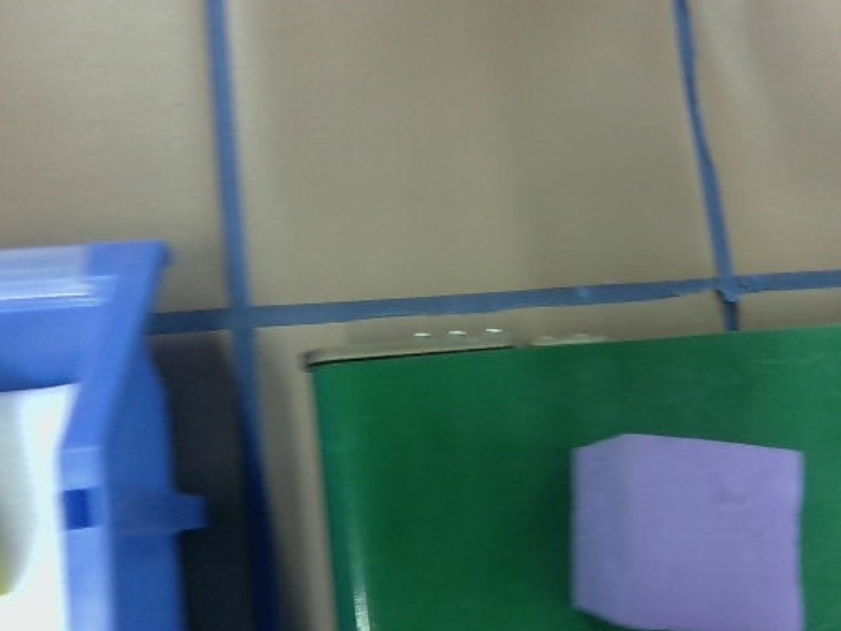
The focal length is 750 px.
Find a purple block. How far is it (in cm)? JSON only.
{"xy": [686, 523], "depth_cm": 26.0}
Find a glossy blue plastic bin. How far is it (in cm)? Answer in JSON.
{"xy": [63, 310], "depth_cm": 26.9}
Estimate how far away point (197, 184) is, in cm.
35.1
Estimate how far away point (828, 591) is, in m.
0.30
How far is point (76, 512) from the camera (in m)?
0.22
